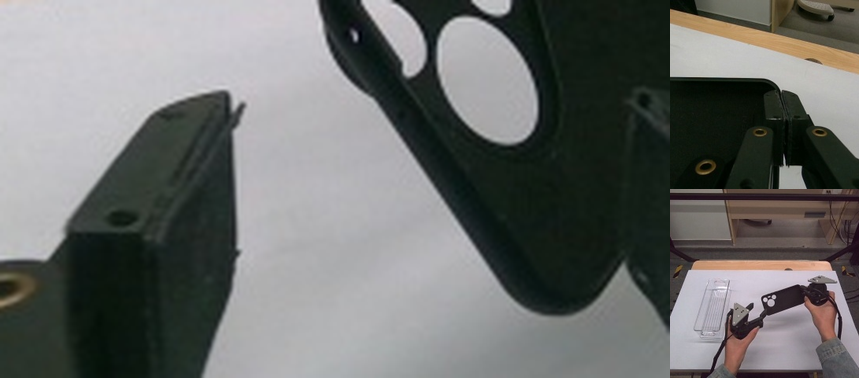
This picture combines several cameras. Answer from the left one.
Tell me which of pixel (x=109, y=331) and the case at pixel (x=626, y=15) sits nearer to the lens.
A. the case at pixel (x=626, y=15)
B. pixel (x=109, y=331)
B
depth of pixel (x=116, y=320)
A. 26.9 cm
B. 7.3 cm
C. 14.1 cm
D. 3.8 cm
B
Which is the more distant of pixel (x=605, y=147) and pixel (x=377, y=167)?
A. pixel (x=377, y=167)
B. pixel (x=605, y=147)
A
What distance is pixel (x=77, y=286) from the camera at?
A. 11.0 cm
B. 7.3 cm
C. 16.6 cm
B
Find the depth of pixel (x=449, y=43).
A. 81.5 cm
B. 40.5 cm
B
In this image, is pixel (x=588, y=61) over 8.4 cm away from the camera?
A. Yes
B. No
A
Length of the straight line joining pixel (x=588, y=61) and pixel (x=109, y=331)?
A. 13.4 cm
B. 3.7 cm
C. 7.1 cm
A
